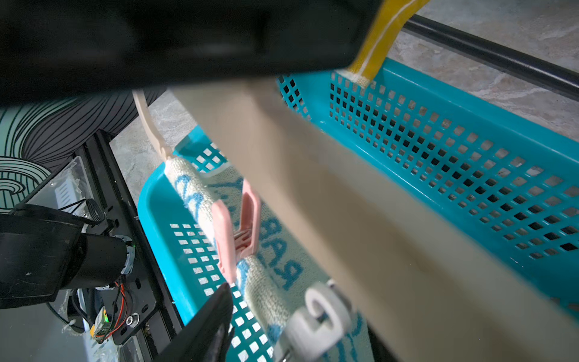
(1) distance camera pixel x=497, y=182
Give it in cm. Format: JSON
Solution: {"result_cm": 17}
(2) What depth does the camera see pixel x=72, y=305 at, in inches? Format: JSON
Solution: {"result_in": 11}
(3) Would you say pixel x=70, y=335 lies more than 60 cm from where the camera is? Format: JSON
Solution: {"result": false}
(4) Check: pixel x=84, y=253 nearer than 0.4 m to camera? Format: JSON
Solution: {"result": true}
